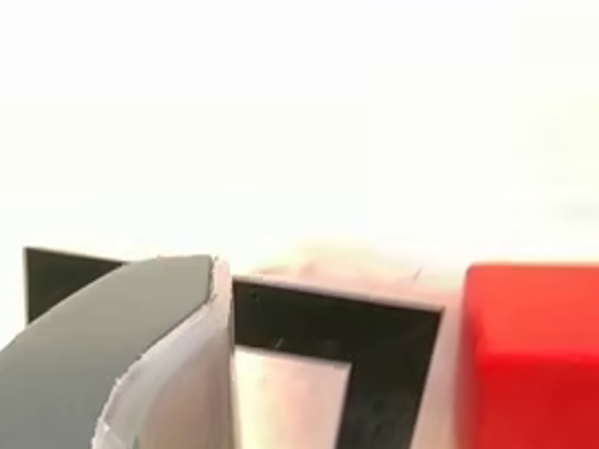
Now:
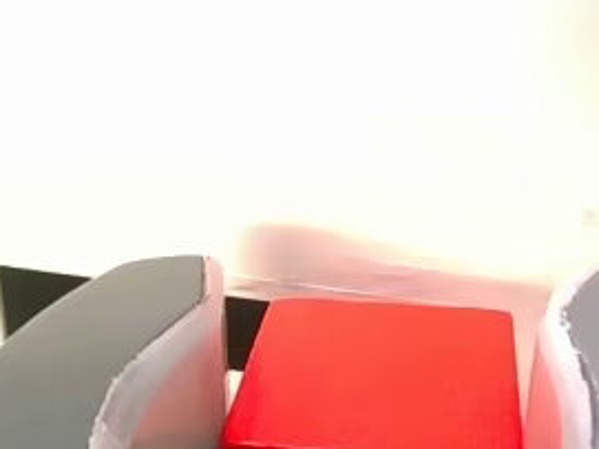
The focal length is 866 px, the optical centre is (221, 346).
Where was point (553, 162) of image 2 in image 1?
[544, 165]
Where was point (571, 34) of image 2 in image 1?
[564, 54]
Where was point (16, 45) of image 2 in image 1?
[67, 41]
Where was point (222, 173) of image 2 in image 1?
[249, 166]
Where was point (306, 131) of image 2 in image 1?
[329, 130]
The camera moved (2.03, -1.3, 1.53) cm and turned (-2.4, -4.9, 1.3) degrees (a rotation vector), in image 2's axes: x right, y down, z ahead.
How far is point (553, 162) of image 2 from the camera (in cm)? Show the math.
In image 1: (544, 165)
Lens distortion: small
Corrected for the turn = (544, 165) rotated by (2.4, 4.9, -1.3) degrees = (630, 111)
Shift in x = 630 - 553 = 77 px
Pixels from centre = 630 - 221 = 409 px
Depth = (focal length * move right - pixels from centre * move ahead) / shift = (866 * 2.03 - 409 * 1.53) / 77 = (1757.98 - 625.77) / 77 = 1132.21 / 77 = 14.7 cm
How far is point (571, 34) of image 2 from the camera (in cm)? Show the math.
In image 1: (564, 54)
Lens distortion: small
Corrected for the turn = (564, 54) rotated by (2.4, 4.9, -1.3) degrees = (652, -8)
Shift in x = 652 - 571 = 81 px
Pixels from centre = 652 - 221 = 431 px
Depth = (focal length * move right - pixels from centre * move ahead) / shift = (866 * 2.03 - 431 * 1.53) / 81 = (1757.98 - 659.43) / 81 = 1098.55 / 81 = 13.6 cm
